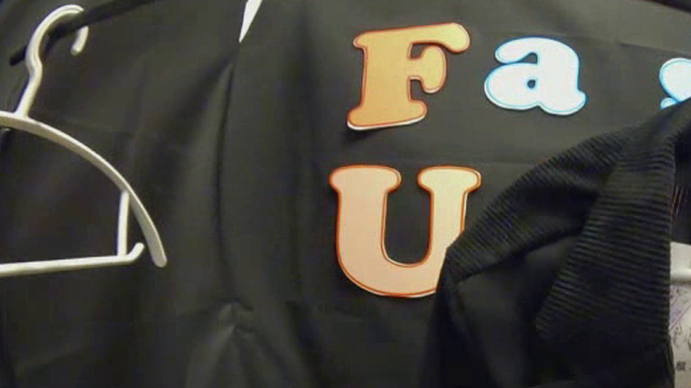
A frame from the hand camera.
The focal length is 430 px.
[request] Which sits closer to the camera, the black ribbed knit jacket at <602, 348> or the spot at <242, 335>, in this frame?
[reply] the black ribbed knit jacket at <602, 348>
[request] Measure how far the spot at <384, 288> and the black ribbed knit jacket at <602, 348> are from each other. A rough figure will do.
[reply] roughly 73 cm
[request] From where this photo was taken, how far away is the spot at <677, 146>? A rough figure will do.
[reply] roughly 16 cm
